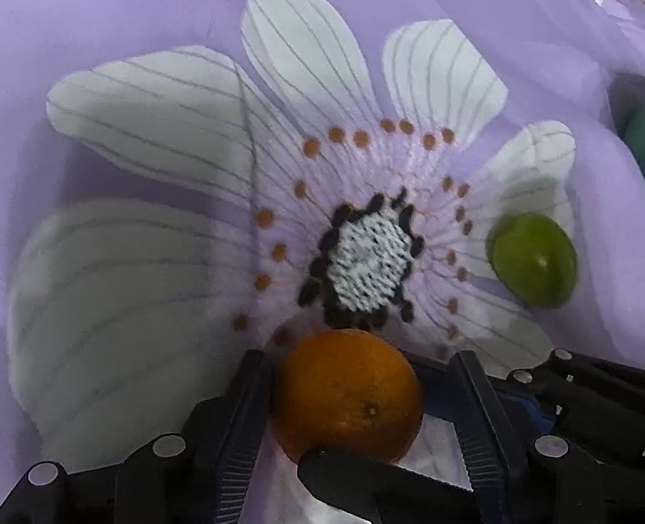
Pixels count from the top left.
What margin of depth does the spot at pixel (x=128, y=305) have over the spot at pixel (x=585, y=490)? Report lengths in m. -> about 0.041 m
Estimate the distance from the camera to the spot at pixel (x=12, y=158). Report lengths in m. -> about 0.097 m
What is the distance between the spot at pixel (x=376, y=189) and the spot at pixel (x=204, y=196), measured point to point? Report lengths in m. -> about 0.056 m
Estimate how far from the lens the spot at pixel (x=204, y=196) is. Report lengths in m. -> about 0.116 m
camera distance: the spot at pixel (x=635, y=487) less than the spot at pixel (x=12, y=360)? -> yes
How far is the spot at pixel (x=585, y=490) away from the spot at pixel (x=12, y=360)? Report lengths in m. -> about 0.124 m
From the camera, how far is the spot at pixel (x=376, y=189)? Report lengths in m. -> about 0.143 m
